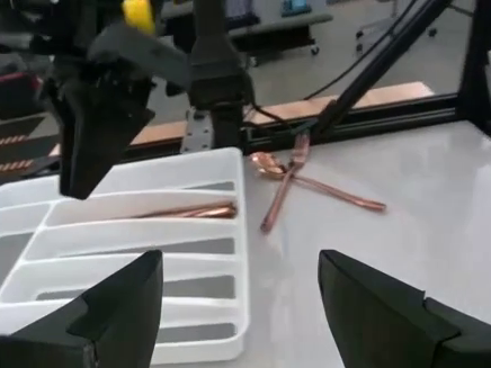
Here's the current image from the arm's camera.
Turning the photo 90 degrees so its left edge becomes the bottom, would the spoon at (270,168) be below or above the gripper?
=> above
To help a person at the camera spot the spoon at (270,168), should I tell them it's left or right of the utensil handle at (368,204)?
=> left
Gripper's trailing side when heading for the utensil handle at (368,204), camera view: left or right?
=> left
